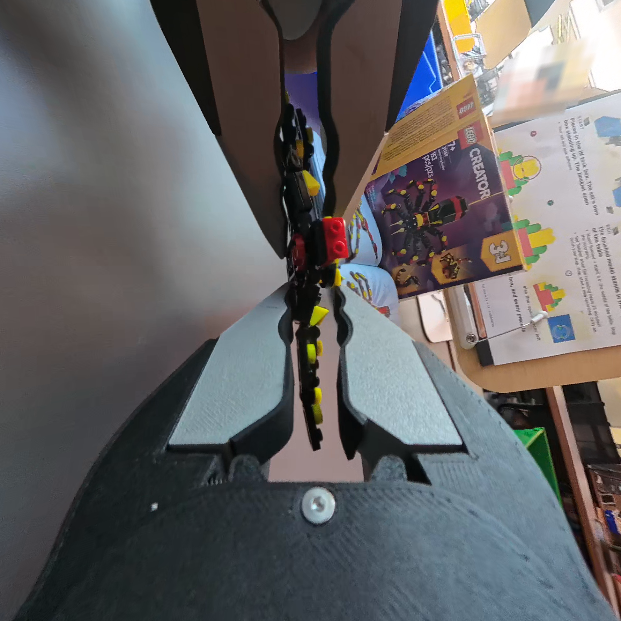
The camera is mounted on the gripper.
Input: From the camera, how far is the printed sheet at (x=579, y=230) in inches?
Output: 12.8 inches.
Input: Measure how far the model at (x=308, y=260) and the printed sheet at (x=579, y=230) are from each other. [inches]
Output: 15.2 inches.
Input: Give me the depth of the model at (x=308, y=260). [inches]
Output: 4.6 inches.
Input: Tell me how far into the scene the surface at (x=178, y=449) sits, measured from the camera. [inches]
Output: 2.5 inches.
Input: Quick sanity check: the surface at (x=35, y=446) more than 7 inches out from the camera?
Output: No.
